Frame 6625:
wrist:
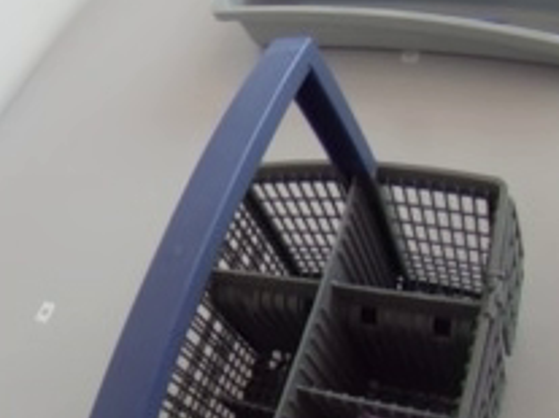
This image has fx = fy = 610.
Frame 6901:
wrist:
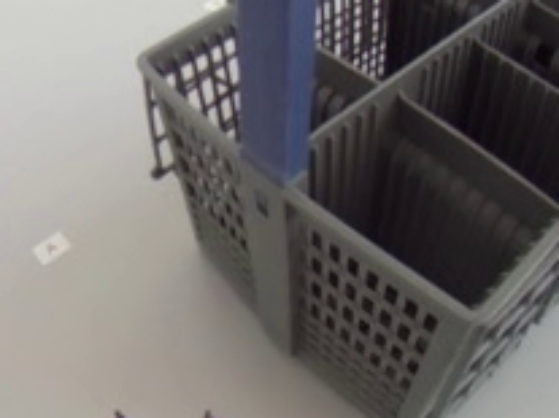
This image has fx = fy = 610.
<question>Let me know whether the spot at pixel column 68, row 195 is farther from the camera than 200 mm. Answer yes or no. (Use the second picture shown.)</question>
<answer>Yes</answer>
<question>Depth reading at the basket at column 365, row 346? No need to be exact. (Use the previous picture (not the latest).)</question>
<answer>293 mm</answer>
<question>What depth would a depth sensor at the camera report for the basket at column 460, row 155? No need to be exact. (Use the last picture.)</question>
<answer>212 mm</answer>
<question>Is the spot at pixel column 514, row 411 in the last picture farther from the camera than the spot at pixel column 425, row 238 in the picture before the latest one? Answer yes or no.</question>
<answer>No</answer>
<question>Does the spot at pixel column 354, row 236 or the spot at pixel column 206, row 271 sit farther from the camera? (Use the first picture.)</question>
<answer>The spot at pixel column 354, row 236</answer>
